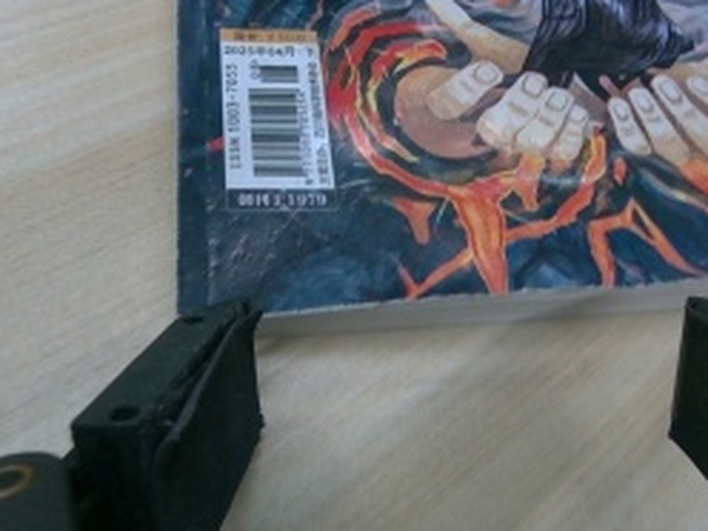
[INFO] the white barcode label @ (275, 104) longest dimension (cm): 3.4
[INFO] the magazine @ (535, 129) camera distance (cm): 12.5
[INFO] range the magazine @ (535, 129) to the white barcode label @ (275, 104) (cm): 5.1
